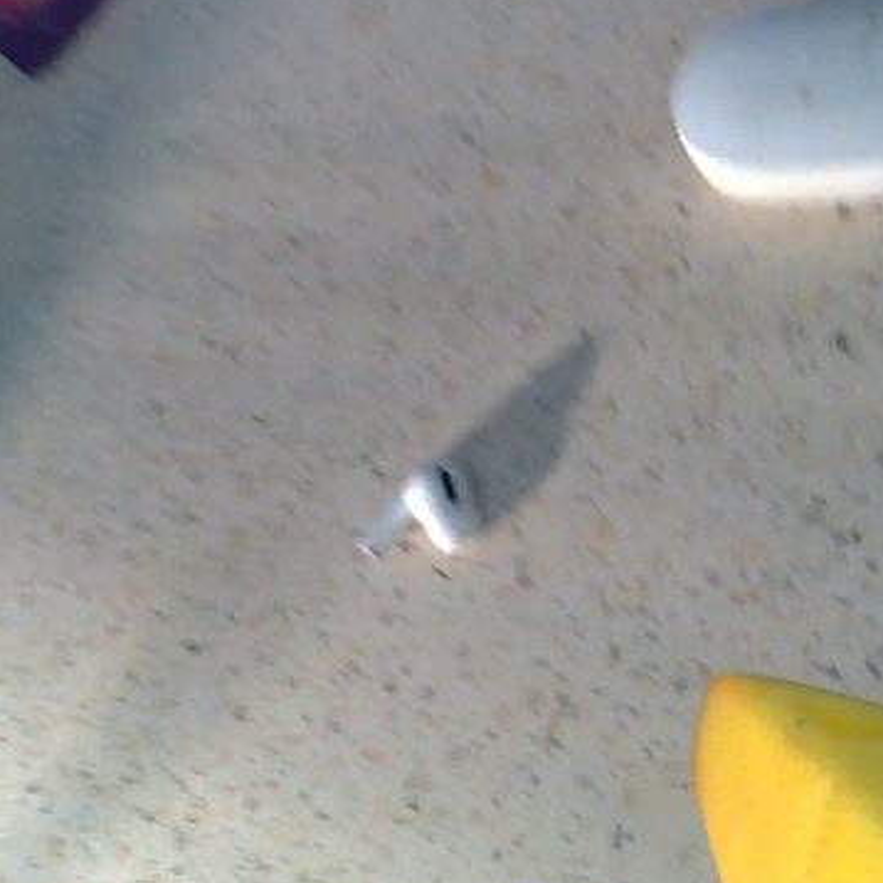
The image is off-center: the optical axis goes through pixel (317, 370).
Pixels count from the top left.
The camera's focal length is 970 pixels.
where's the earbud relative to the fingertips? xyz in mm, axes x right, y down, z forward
(27, -3, 137)
